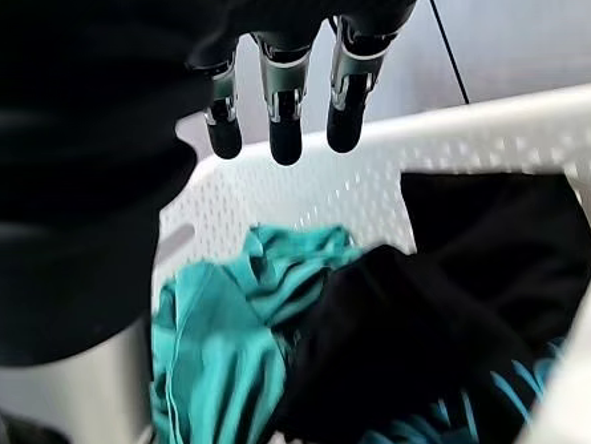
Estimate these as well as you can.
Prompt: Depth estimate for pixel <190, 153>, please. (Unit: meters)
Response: 0.071

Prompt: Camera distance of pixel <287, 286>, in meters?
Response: 0.279

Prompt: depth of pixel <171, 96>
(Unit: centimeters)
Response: 6.1

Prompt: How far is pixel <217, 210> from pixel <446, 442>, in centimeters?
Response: 29.5

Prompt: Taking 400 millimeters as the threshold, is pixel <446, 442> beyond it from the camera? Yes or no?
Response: No.

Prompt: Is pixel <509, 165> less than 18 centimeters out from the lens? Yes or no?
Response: No.

